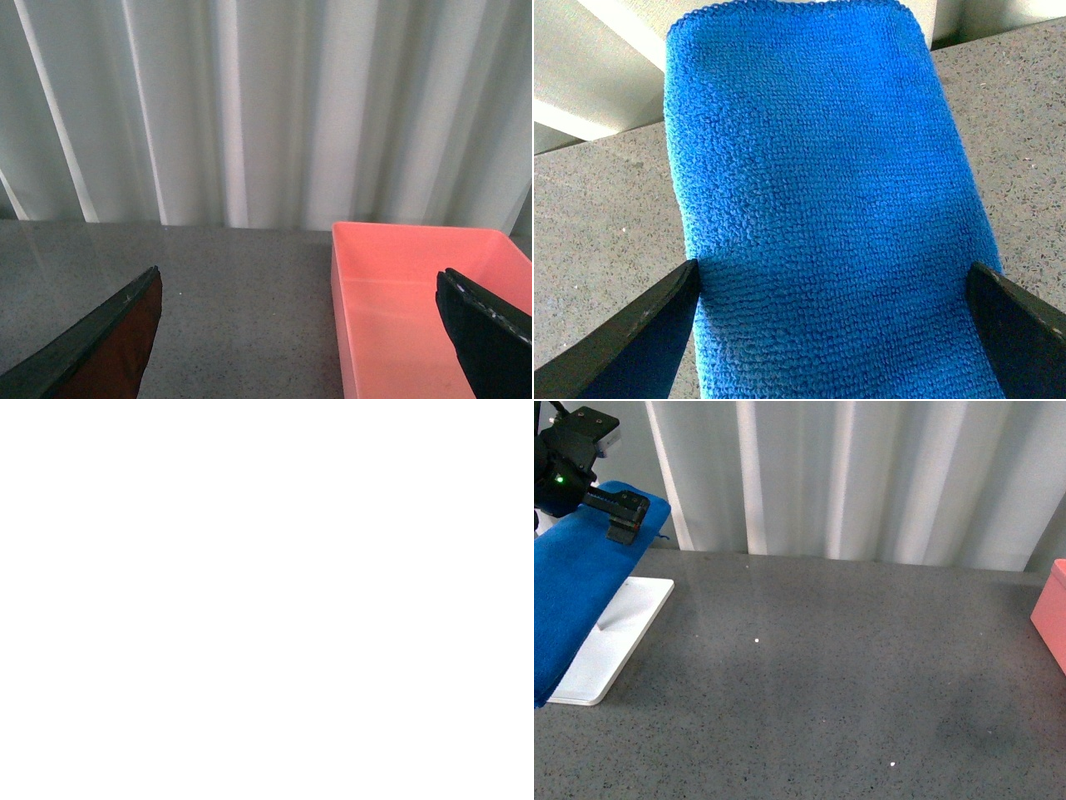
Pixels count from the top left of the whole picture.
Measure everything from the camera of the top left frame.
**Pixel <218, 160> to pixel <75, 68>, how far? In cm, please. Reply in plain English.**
Straight line: 28.1 cm.

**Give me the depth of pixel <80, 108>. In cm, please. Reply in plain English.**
Maybe 57.2 cm.

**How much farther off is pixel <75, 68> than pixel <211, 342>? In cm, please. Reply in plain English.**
Something like 10.8 cm.

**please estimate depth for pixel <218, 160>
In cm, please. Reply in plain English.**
Maybe 64.3 cm.

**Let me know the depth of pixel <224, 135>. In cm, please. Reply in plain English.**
Close to 59.6 cm.

